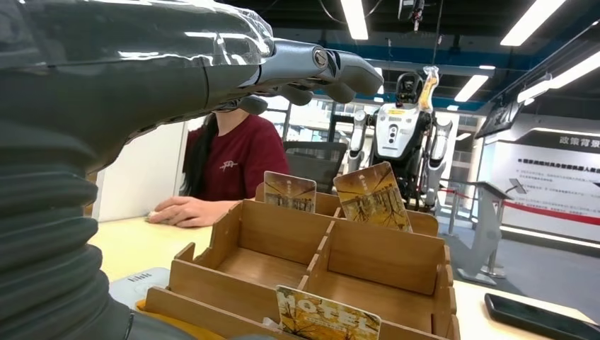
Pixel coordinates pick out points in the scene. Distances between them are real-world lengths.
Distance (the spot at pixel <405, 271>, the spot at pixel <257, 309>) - 0.118 metres
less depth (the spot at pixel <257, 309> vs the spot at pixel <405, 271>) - the spot at pixel <257, 309>
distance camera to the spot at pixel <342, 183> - 0.244 metres
